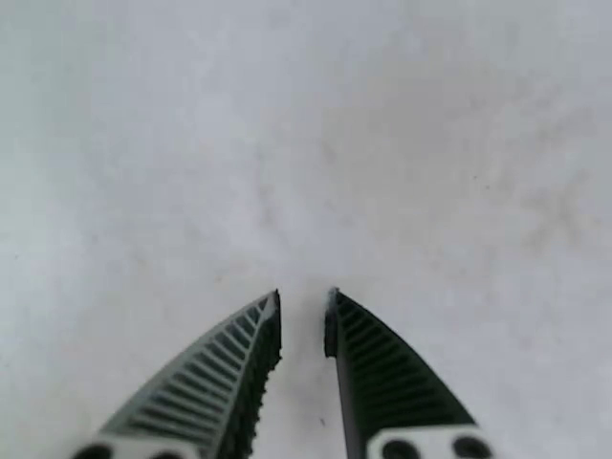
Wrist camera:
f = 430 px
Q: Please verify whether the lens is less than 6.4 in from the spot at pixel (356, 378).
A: yes
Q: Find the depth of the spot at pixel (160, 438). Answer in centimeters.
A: I'd say 8.0 cm.
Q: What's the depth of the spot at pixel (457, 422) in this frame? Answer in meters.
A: Looks like 0.083 m.
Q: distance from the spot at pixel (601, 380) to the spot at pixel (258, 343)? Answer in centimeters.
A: It comes to 9.9 cm.
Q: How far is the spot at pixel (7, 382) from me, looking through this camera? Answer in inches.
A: 7.2 in from the camera.
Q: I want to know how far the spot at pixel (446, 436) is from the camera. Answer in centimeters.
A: 7.7 cm from the camera.
